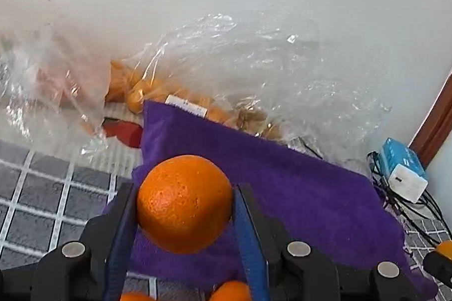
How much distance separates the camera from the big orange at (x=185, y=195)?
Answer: roughly 10.3 centimeters
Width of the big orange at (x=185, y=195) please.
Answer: roughly 3.5 centimeters
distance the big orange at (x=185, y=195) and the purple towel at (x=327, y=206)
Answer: roughly 35.1 centimeters
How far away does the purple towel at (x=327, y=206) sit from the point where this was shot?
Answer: roughly 37.7 centimeters
